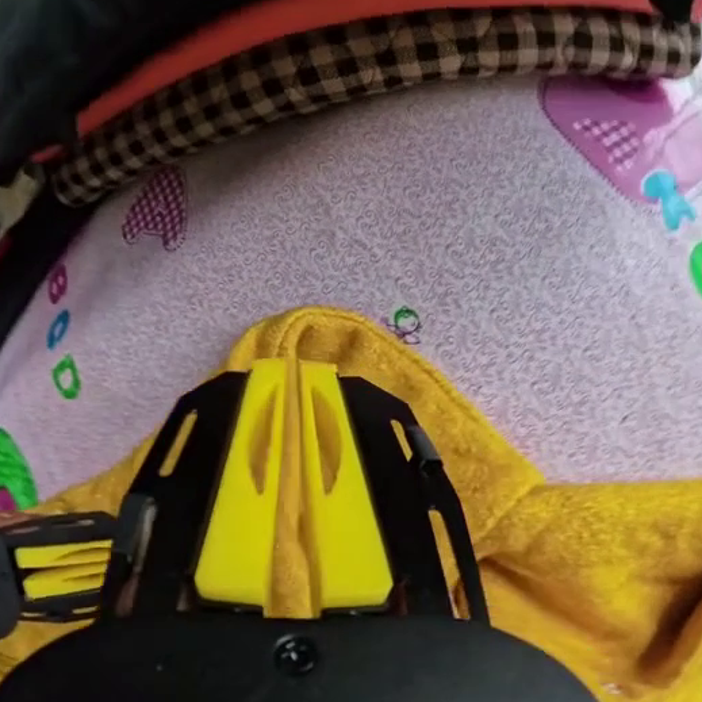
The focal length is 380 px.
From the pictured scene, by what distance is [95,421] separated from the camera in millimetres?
302

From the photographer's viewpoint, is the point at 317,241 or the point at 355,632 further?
the point at 317,241

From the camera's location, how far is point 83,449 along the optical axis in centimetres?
30.4

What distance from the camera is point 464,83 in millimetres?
249

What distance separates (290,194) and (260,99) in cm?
7.5

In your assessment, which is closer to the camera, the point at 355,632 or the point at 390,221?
the point at 355,632

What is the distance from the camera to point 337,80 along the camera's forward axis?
8.80 inches

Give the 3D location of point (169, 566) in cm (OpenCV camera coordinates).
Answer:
(-3.1, 3.9, 5.6)

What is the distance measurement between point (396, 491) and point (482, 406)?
165 millimetres

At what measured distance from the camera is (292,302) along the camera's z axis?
266 millimetres

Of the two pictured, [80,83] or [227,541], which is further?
[80,83]

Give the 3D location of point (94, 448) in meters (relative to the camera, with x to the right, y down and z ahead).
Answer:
(-0.245, 0.095, 0.301)

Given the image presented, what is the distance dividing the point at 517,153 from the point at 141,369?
1.122 feet

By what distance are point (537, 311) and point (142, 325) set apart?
0.31 m

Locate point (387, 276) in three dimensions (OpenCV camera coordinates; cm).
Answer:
(2.5, -4.9, 25.0)

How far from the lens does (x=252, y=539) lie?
64mm

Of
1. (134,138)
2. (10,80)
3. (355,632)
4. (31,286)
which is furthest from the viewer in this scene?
(31,286)

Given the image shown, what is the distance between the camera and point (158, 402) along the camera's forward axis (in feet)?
0.93

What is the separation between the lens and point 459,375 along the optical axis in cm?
23.2

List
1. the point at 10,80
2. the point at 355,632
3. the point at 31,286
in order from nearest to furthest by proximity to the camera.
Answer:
the point at 355,632, the point at 10,80, the point at 31,286

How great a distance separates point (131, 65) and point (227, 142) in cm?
12.3

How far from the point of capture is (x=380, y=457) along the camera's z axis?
85 mm

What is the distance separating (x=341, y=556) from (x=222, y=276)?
0.26 m
